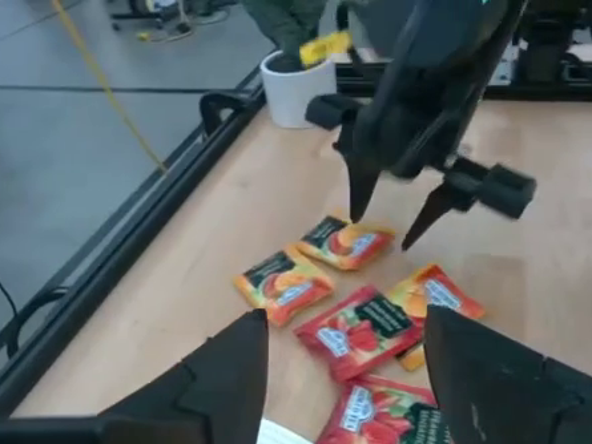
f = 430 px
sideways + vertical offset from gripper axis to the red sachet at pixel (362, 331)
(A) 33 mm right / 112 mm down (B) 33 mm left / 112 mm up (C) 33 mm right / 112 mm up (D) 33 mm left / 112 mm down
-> A
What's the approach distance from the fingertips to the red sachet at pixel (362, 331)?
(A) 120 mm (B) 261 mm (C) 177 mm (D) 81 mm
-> C
